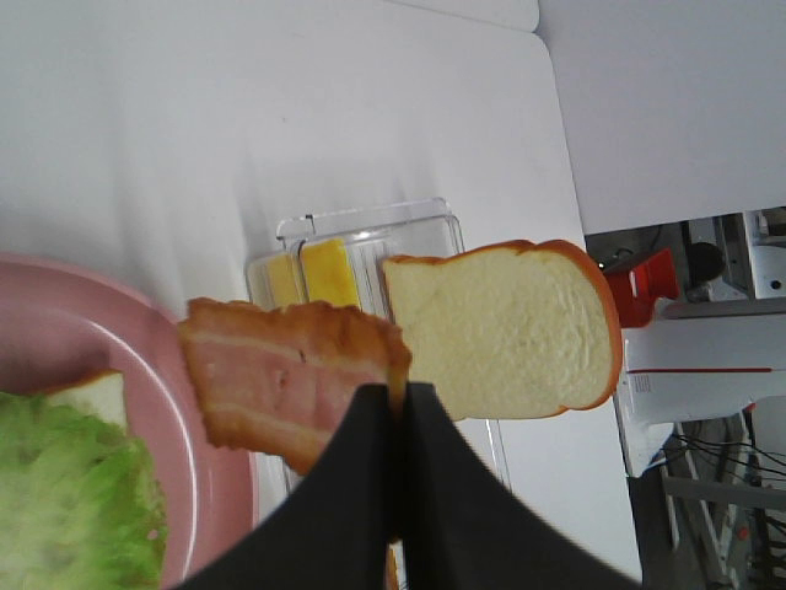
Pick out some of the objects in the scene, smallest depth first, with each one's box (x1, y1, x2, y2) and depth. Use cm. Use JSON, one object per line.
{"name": "green lettuce", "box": [0, 393, 167, 590], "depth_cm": 21.6}
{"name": "white bread slice", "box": [44, 370, 128, 431], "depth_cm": 23.3}
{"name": "pink bowl", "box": [0, 254, 258, 588], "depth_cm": 24.0}
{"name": "yellow cheese slice", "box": [301, 238, 360, 307], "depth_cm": 27.0}
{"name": "white bread slice", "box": [383, 241, 621, 420], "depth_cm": 34.4}
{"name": "clear plastic container", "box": [247, 199, 510, 488], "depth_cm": 38.3}

